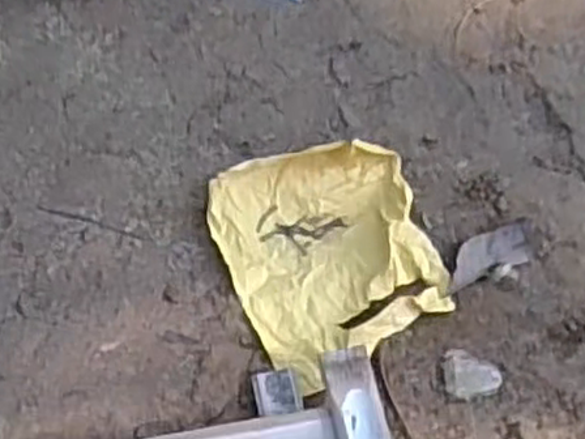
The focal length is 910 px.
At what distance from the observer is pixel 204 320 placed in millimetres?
636

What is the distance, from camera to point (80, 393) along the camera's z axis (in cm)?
59.9

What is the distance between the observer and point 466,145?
73.2cm

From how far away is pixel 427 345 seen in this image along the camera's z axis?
2.147 feet

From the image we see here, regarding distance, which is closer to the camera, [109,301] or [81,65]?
[109,301]

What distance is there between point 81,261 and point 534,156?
0.362 m

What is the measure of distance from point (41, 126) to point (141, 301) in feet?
0.553

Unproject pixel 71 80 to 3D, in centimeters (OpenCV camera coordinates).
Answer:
(-17.7, -11.1, 71.5)

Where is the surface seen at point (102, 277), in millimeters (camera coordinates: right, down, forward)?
(-136, 42, 642)

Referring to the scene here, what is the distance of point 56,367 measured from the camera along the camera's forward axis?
60.5 centimetres

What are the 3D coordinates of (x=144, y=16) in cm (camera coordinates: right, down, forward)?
(-12.3, -16.9, 74.6)

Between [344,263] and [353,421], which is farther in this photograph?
[344,263]

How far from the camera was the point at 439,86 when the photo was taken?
2.461 feet

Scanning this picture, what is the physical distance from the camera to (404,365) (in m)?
0.645

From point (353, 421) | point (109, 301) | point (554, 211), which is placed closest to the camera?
point (353, 421)

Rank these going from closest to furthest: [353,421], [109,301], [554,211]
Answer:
[353,421]
[109,301]
[554,211]

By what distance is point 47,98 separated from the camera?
2.314 feet

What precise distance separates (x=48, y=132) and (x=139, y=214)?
10.0cm

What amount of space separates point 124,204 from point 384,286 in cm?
20.2

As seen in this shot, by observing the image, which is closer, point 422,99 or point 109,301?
point 109,301

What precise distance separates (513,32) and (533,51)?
0.95 inches

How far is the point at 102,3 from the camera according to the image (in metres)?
0.747

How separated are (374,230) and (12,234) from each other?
0.876ft
